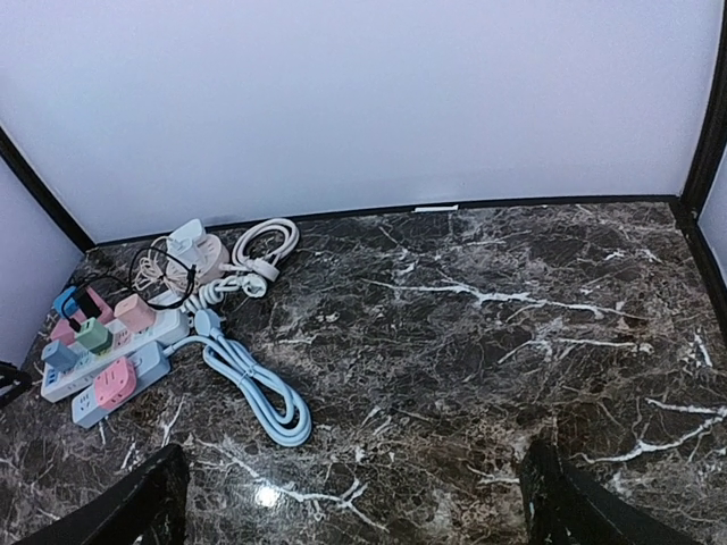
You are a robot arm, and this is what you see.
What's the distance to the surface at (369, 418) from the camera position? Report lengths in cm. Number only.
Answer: 35.7
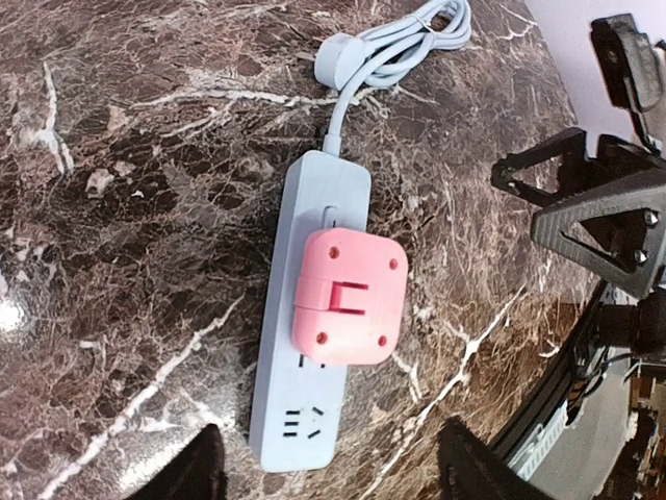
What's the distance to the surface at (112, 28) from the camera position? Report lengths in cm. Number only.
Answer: 15.6
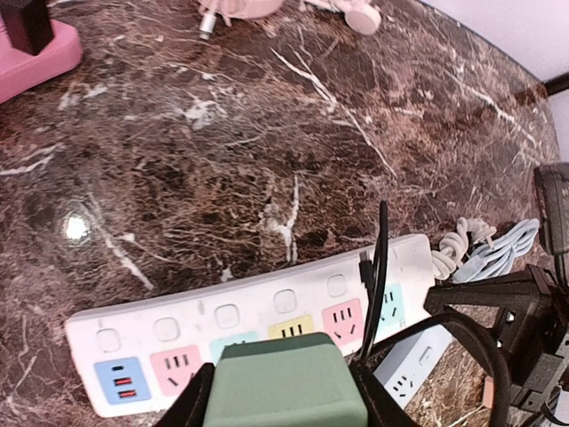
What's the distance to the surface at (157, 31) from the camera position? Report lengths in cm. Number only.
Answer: 22.5
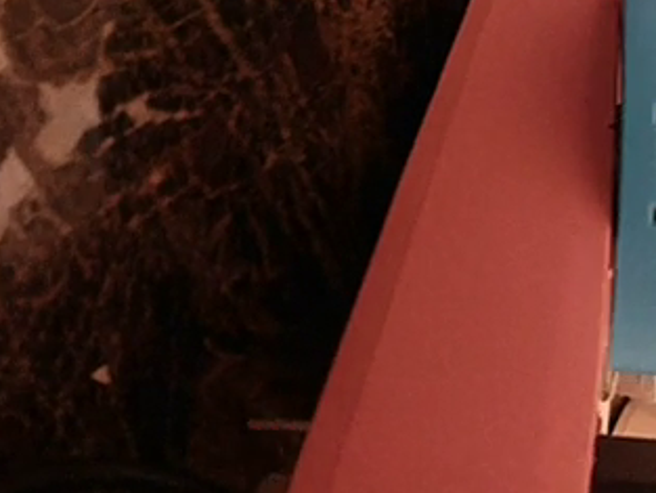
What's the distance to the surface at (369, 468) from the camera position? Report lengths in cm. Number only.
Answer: 7.3
